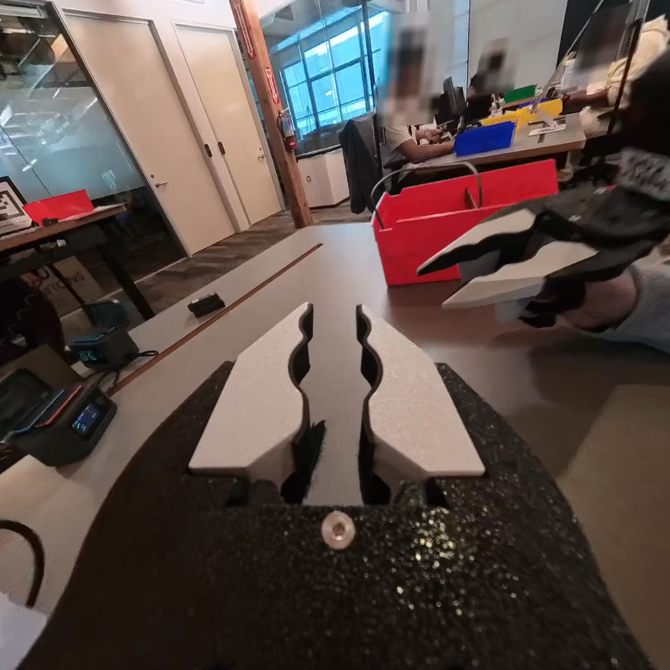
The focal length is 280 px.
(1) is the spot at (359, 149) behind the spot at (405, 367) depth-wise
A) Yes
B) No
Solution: A
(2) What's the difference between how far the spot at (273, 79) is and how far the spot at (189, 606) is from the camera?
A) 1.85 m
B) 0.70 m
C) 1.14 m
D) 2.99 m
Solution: D
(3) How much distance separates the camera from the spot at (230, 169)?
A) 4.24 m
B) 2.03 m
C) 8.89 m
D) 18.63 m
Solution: A
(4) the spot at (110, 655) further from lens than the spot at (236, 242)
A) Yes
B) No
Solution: B
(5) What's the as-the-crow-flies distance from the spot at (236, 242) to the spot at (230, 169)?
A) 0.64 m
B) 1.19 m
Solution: B
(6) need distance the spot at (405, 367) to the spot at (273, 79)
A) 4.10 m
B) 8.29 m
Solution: A
